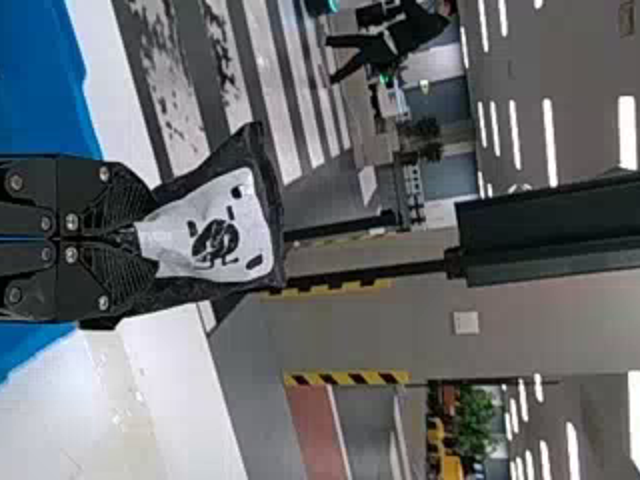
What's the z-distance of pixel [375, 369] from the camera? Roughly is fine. It's 263 cm away.
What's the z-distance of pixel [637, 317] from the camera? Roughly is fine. It's 223 cm away.
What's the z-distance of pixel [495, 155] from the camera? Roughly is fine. It's 980 cm away.
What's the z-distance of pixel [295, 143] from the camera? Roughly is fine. It's 380 cm away.
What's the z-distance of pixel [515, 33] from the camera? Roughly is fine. It's 710 cm away.
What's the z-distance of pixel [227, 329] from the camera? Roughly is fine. It's 222 cm away.
